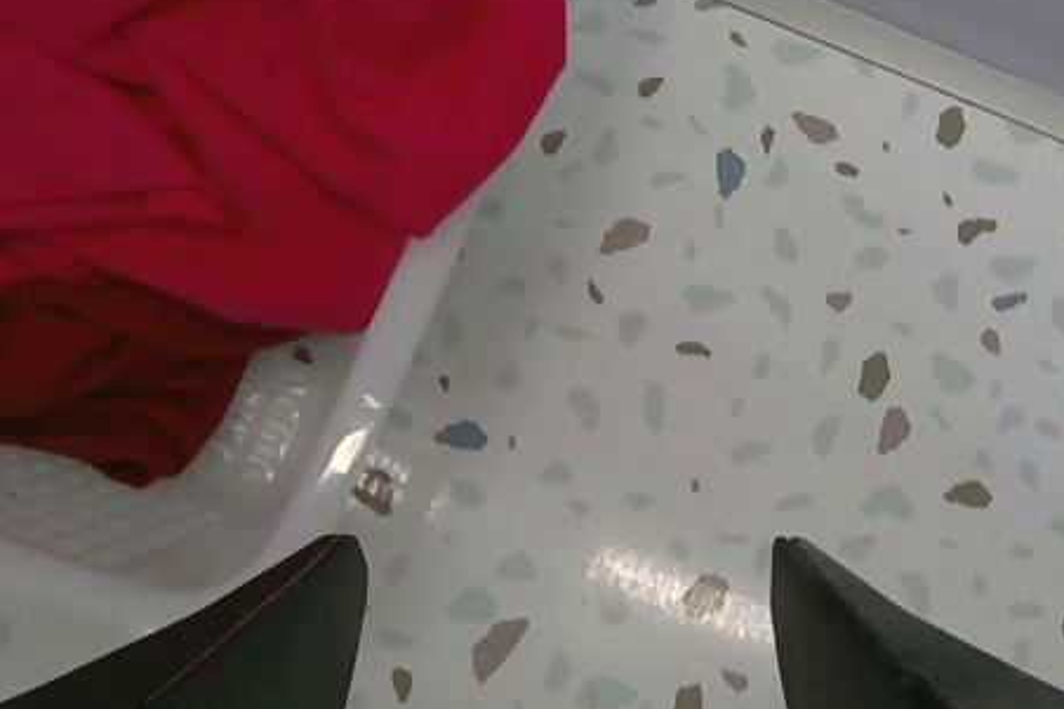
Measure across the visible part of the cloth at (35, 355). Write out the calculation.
Actual size ≈ 5.5 cm
Edges: (7, 441), (60, 283)
Apparent size = √((60 − 7)² + (441 − 283)²) = 167 px
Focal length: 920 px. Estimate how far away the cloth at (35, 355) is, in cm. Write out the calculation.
Depth = focal length × actual size / apparent size = 920 × 5.5 / 167 = 30.3 cm
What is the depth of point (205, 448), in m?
0.330
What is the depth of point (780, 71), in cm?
39.4
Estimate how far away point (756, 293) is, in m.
0.374
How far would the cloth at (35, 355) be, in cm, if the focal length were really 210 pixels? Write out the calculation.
Depth = focal length × actual size / apparent size = 210 × 5.5 / 167 = 6.9 cm
